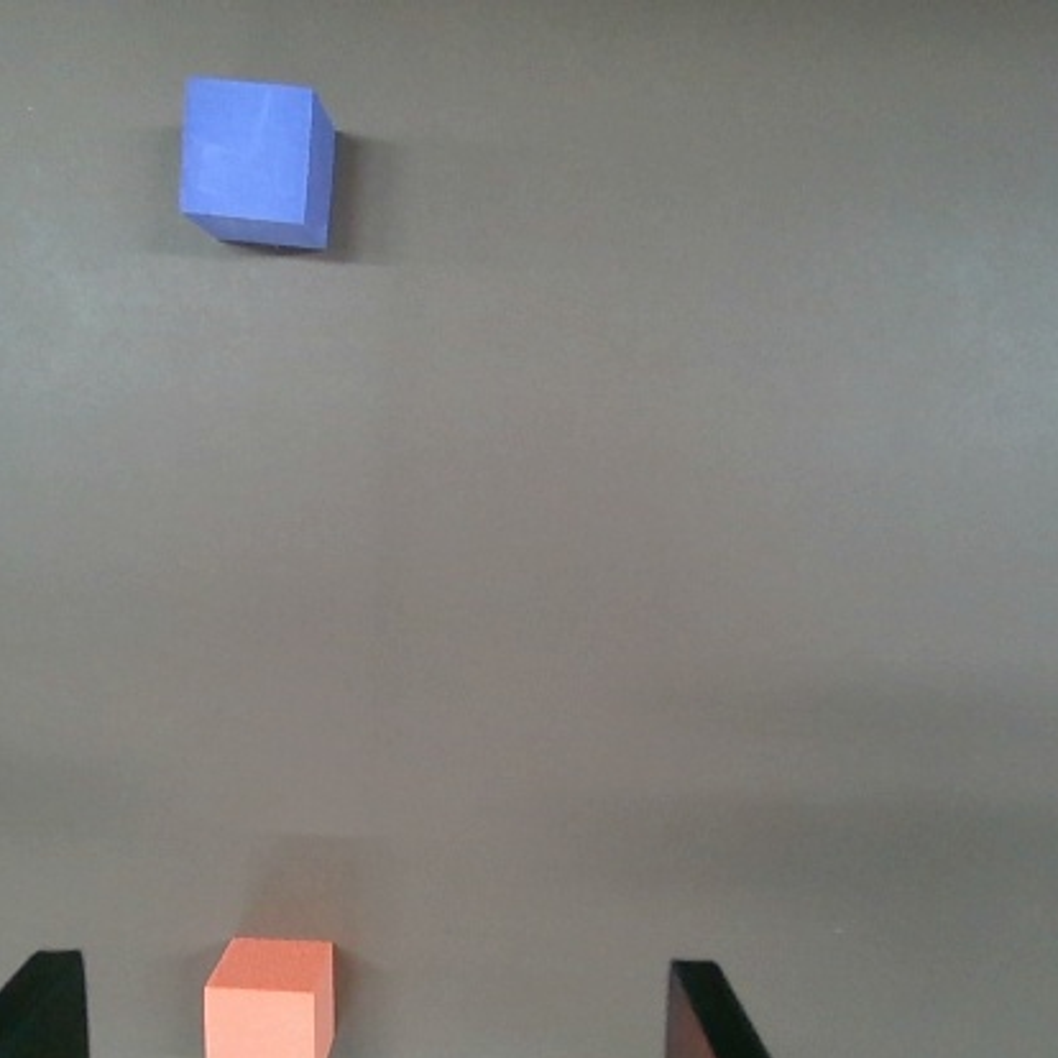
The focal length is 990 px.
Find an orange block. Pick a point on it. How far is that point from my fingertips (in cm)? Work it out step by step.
Where the fingertips would meet: pixel (386, 977), depth ≈ 16.4 cm
Orange block: pixel (267, 1015), depth ≈ 53.1 cm
Forward = object depth - fingertip depth = 53.1 - 16.4 = 36.7 cm
Right of the fingertips ≈ -8.8 cm
Down from the fingertips ≈ 15.5 cm
Straight-line distance = √(forward² + right² + down²) = √(36.7² + (-8.8)² + 15.5²) = 40.8 cm
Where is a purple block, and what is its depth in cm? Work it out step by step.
Position in the image: (254, 159)
Edge pixels: (182, 159), (333, 168)
Apparent size = √((333 - 182)² + (168 - 159)²) = 151 px
Real size ≈ 7.3 cm
Distance from the camera = focal length · real size / apparent size = 990 · 7.3 / 151 = 47.9 cm
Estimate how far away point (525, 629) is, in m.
0.547
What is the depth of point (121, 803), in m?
0.574
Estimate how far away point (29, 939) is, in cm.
59.1
